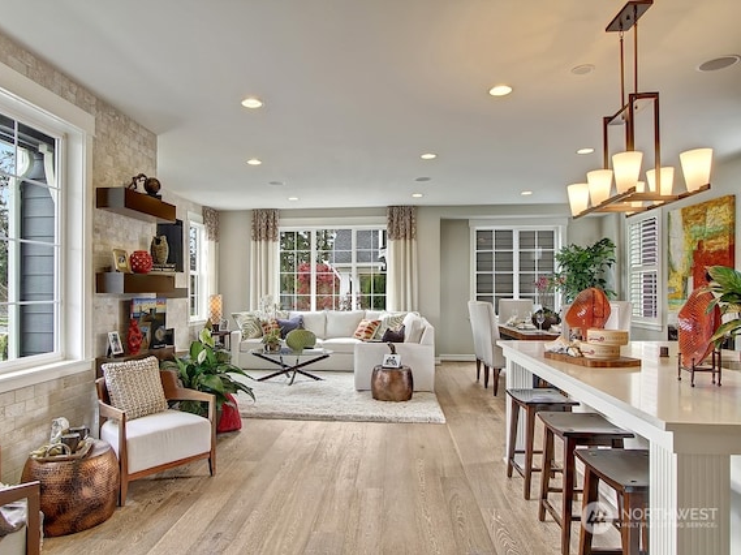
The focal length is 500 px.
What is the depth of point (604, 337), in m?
2.324
